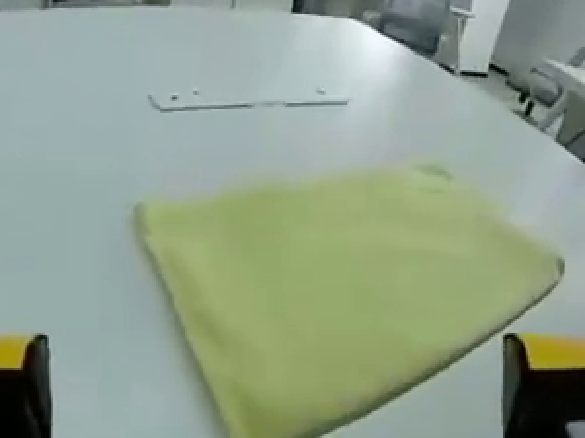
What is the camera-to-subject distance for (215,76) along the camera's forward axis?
588 millimetres

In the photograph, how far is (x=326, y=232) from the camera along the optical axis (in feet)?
1.16

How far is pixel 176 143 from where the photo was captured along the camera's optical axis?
42.3cm

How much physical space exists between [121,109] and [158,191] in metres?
0.17

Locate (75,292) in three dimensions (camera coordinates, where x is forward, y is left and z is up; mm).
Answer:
(250, 146, -54)

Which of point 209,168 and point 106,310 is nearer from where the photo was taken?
point 106,310

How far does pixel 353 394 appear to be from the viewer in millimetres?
238

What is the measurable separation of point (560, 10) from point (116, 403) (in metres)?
5.25

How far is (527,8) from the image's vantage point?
12.870 feet

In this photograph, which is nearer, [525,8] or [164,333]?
[164,333]

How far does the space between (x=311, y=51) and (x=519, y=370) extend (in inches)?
32.16

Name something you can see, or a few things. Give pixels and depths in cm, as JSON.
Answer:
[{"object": "yellow garment", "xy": [340, 294], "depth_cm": 30.0}]

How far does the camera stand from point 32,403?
0.237 feet

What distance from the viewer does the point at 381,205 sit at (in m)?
0.40

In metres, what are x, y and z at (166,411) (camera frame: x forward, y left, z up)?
(0.206, 0.068, -0.110)

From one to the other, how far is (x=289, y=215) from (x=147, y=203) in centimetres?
12.3

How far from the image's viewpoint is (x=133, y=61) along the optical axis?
58.5cm

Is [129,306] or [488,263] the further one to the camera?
[488,263]
